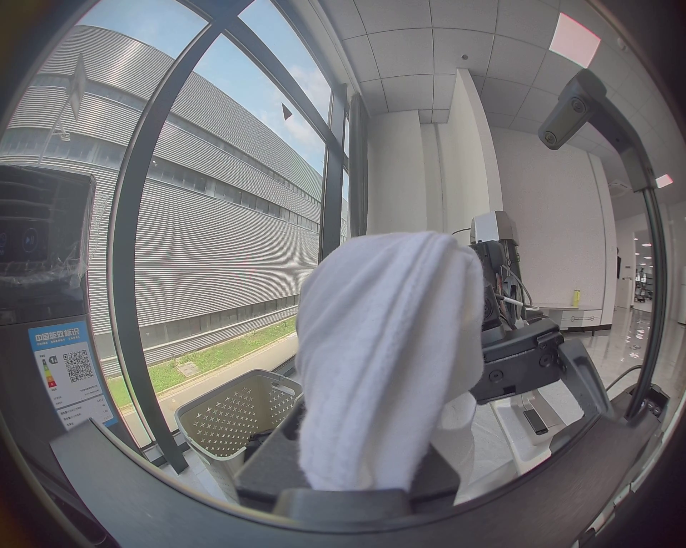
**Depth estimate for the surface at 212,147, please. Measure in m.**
About 0.609m.

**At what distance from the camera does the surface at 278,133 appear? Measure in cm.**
About 91.3cm.

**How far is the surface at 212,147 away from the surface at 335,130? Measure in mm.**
About 1254mm.

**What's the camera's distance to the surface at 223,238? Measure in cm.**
About 77.7cm.

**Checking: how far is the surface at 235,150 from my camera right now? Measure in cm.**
About 71.1cm.

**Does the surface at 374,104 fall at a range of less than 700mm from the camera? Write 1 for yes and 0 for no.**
0

